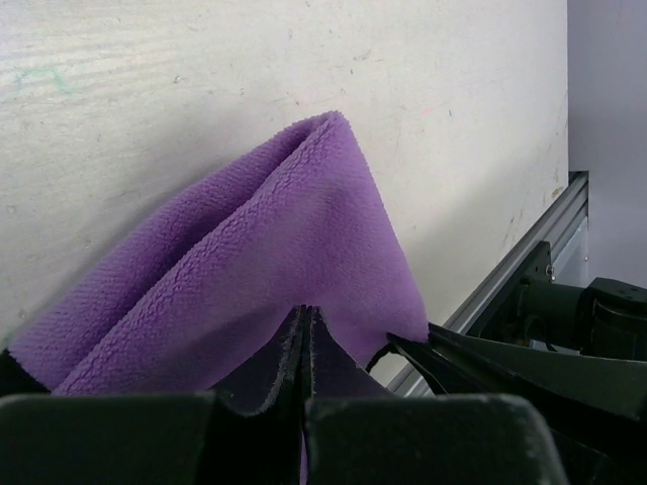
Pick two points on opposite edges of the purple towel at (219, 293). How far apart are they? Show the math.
Physical size ≈ 13.2 cm
Opposite edges: (33, 376), (387, 219)
Size in the image = √((387 - 33)² + (376 - 219)²) = 387 px
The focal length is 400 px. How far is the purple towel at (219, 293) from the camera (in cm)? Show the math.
Depth = focal length × physical size / size in the image = 400 × 13.2 / 387 = 13.6 cm
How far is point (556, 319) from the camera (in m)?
0.380
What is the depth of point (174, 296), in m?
0.127
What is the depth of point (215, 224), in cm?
13.8
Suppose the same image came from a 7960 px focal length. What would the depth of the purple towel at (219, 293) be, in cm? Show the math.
Depth = focal length × physical size / size in the image = 7960 × 13.2 / 387 = 271.5 cm
